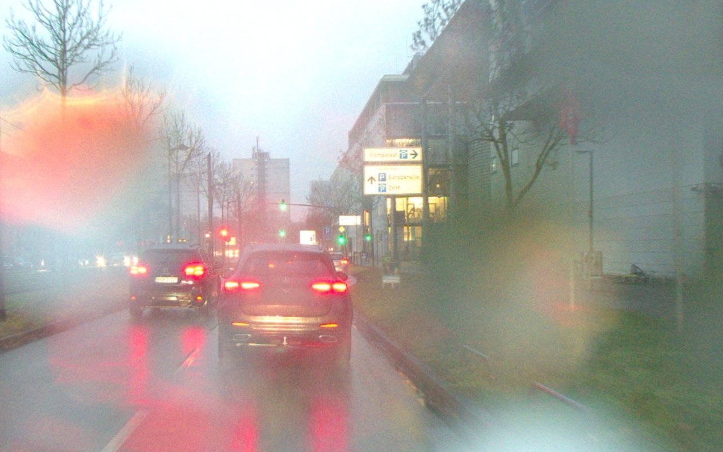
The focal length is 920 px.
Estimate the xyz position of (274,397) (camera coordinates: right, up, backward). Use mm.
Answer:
(-1104, -2083, -11619)

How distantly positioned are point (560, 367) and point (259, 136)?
22.1 metres

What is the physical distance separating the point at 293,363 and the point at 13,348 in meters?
5.07

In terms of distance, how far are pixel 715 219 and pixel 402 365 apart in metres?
24.3

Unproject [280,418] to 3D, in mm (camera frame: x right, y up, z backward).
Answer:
(-1032, -2338, -11569)

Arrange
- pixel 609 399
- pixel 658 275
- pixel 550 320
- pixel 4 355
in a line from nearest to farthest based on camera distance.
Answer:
pixel 609 399
pixel 4 355
pixel 550 320
pixel 658 275

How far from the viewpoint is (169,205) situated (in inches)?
790

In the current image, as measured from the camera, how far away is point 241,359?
1163cm

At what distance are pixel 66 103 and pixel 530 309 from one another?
41.9 feet

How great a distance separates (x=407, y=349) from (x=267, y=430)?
205 centimetres

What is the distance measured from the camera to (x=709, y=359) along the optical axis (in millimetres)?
11330

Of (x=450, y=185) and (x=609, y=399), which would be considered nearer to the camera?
(x=609, y=399)

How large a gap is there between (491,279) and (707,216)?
8.11 m

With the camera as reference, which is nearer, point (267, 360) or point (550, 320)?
point (267, 360)

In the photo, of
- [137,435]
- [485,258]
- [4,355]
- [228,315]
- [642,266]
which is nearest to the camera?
[137,435]

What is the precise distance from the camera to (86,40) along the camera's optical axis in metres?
23.8

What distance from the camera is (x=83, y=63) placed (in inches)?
925

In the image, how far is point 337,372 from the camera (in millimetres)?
11681

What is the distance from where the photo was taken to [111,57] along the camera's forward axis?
2429cm

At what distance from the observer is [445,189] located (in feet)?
103

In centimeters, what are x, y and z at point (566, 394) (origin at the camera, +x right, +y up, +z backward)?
(195, -154, -886)

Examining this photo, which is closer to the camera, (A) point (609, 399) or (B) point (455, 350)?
(A) point (609, 399)

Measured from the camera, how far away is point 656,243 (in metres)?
37.2
